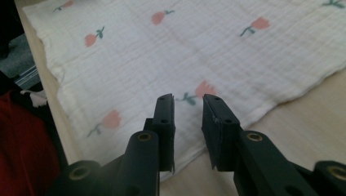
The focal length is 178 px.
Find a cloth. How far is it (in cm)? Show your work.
Location: (163, 53)
Edges: (44, 86), (314, 86)
Span in the image = 314 − 44 = 270 px
True span ≈ 23.9 cm
Depth = focal length × true span / span in the image = 178 × 23.9 / 270 = 15.8 cm
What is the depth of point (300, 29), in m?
0.15
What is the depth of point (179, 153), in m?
0.12
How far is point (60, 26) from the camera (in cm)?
22.7
